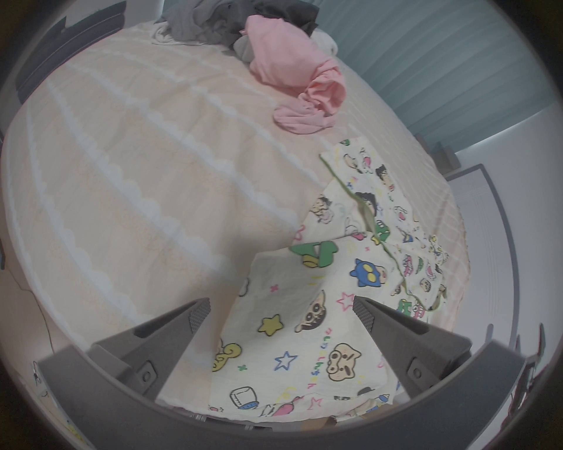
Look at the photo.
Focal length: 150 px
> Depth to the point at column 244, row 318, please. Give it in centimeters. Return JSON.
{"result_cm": 11.4}
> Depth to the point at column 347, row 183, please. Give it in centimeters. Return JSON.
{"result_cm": 20.4}
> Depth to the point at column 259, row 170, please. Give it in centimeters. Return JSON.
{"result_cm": 15.8}
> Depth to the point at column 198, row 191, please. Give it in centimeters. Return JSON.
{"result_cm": 12.3}
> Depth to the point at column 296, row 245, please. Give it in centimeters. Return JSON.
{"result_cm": 14.0}
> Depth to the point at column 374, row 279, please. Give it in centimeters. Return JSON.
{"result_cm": 17.1}
